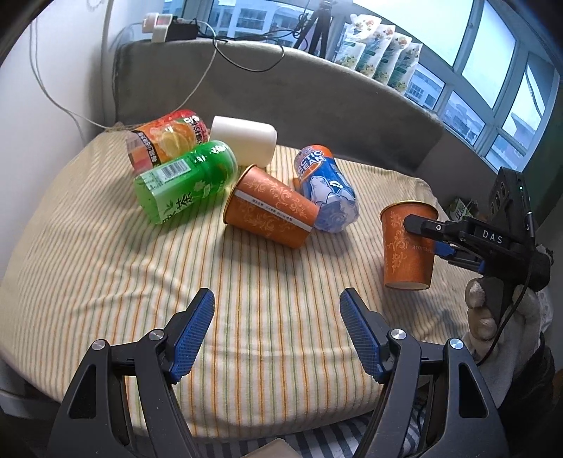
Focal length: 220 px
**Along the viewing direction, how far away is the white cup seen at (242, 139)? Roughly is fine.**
28 centimeters.

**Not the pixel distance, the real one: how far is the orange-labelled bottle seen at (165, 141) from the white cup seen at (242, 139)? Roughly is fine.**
11 centimeters.

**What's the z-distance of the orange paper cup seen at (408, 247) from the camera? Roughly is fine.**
18 centimeters.

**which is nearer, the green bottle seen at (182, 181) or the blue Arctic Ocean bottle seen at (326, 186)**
The green bottle.

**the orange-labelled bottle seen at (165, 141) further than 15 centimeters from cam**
Yes.

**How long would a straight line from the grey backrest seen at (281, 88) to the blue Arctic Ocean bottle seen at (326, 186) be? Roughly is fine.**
27 centimeters.

